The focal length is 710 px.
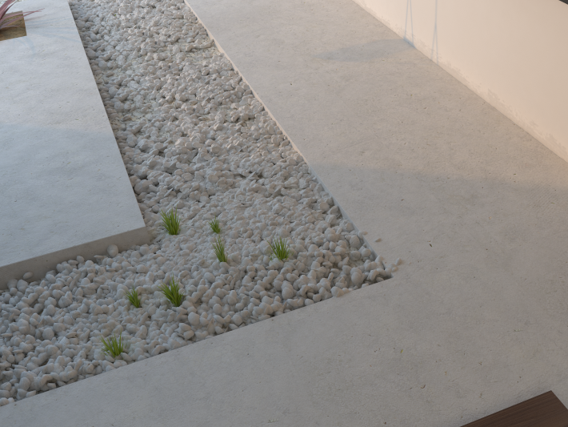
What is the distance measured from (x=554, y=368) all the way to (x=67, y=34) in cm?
398

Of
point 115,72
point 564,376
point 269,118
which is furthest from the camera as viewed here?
point 115,72

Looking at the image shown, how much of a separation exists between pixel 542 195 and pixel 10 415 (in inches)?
89.4

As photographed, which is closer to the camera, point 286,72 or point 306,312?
point 306,312

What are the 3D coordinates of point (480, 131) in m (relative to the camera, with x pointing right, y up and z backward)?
(0.99, 0.41, -3.54)

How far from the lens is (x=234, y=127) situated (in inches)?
153

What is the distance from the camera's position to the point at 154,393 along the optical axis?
2.38 meters

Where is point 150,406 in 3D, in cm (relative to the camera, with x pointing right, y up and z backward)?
(-44, -64, -233)

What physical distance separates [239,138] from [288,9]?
1.75 meters

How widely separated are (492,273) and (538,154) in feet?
3.01

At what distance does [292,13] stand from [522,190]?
259 centimetres

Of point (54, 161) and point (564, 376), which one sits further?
point (54, 161)

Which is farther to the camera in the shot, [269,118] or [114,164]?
[269,118]

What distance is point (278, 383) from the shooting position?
235 cm

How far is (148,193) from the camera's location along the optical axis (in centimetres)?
346

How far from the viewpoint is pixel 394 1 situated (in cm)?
454

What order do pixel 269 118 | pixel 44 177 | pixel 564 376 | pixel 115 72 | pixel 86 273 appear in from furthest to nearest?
pixel 115 72 > pixel 269 118 > pixel 44 177 > pixel 86 273 > pixel 564 376

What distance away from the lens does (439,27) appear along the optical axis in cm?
406

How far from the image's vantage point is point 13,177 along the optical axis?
11.5 feet

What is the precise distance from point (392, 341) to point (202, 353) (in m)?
0.67

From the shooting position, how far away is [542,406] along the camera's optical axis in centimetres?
204

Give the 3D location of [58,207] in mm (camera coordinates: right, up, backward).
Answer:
(-1007, 23, -3247)

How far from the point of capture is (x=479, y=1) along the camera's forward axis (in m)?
3.59
